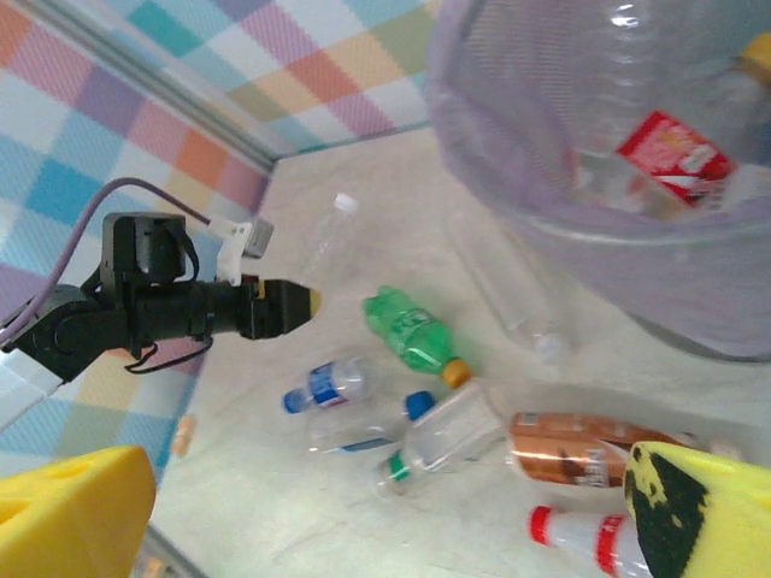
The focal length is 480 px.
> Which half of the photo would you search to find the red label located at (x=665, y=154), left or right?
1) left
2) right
2)
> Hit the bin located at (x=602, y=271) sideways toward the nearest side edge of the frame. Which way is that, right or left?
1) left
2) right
2)
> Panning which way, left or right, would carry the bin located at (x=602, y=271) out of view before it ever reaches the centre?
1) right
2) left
2)
